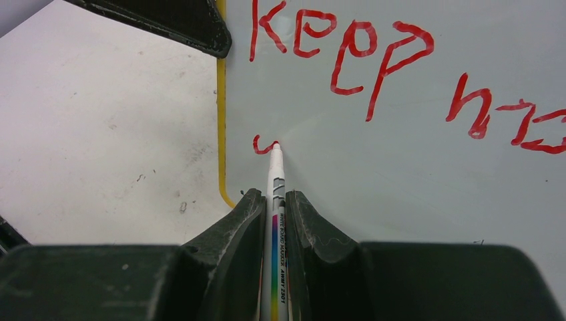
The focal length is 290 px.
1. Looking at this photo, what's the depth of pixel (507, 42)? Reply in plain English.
The depth is 4.8 in.
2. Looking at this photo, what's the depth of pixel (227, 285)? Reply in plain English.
The depth is 1.8 in.
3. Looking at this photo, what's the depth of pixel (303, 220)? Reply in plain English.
The depth is 3.8 in.
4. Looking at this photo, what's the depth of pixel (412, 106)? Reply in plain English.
The depth is 5.9 in.
